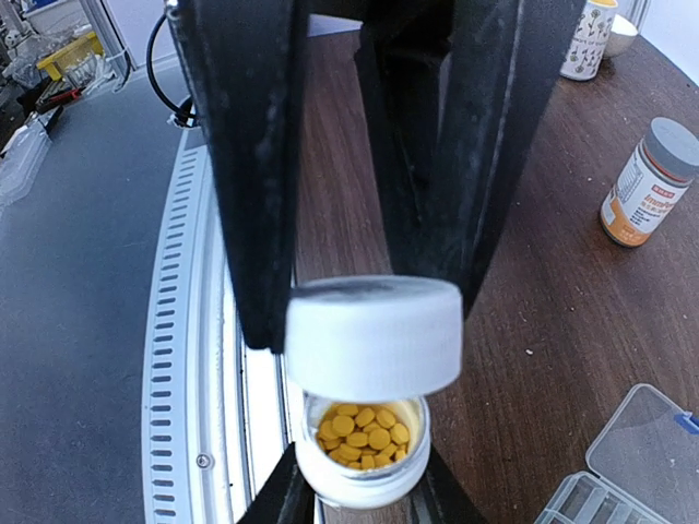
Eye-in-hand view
The range from the camera to the spot at (395, 456) is 6.3 centimeters.
The spot at (358, 507) lies at roughly 6.2 centimeters from the camera.
In camera coordinates, the spot at (102, 451) has a depth of 21.2 centimeters.
Between the spot at (213, 206) and the spot at (421, 142), the one that lies farther from the camera is the spot at (213, 206).
Looking through the camera, the spot at (69, 166) is about 39.7 centimeters away.
From the viewpoint of this photo, the spot at (359, 130) is 36.3 centimeters away.
